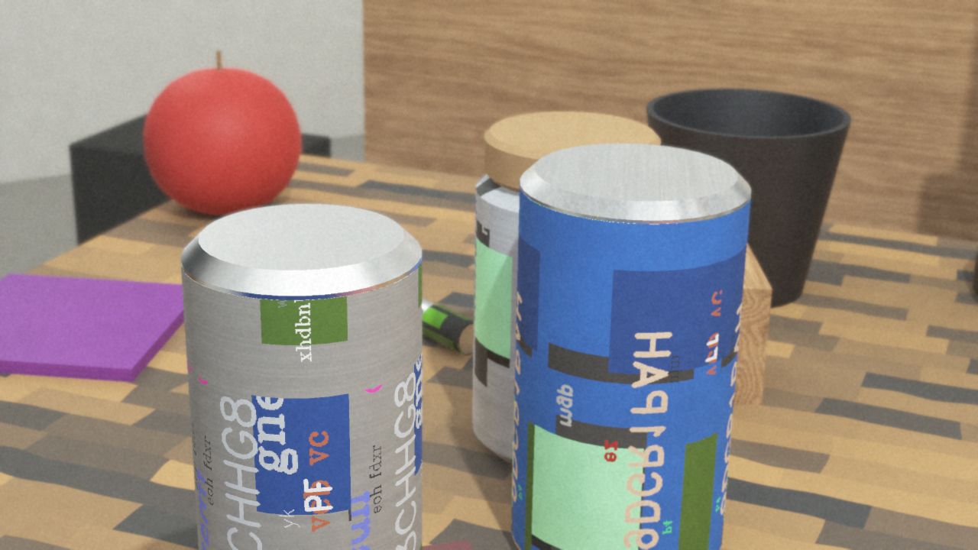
Question: Find the real distance, not the image one, between the tile at pixel 85,325 and the can at pixel 626,347. (Unit: millimeters) Answer in JSON.
Answer: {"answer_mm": 288}

Question: The tile at pixel 85,325 — depth, in millimeters? Answer in JSON.
Answer: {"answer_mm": 598}

Question: Tell me how far into the scene the spot at pixel 555,390 sits, measured from the camera. (Unit: millimeters) Answer in JSON.
Answer: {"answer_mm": 410}

Question: Quick one: depth of the can at pixel 626,347, in millimeters? Answer in JSON.
Answer: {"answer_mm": 396}

Question: The spot at pixel 514,257 and the spot at pixel 319,418: which is further from the camera? Answer in JSON.
Answer: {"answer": "spot at pixel 514,257"}

Question: Camera-to-spot at pixel 767,325 range, in millimeters? Answer in JSON.
Answer: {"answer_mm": 540}

Question: Between the spot at pixel 634,399 and the spot at pixel 186,36, what's closest to the camera? Answer in JSON.
Answer: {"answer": "spot at pixel 634,399"}

